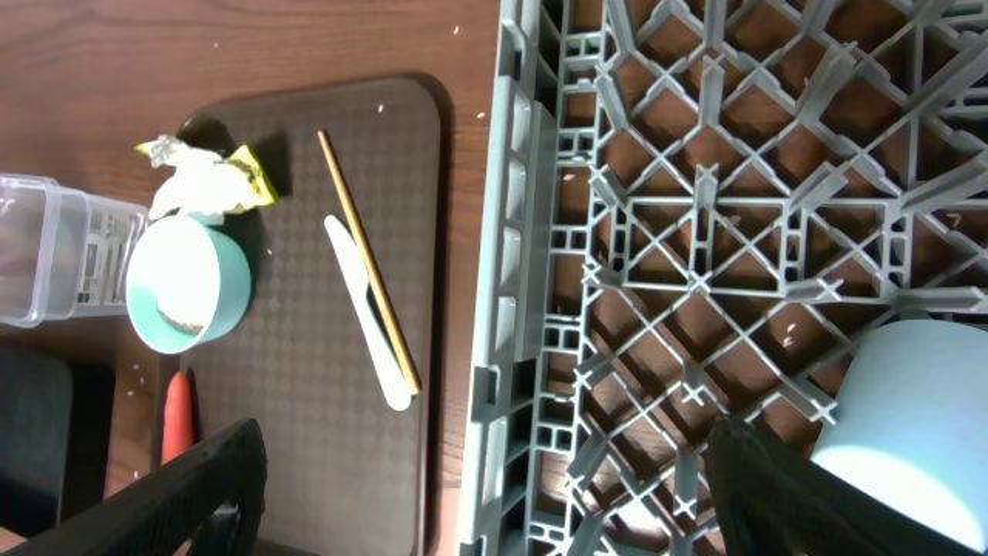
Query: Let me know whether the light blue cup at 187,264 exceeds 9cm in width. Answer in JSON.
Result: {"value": true}
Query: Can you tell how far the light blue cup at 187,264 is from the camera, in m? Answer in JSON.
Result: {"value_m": 0.459}
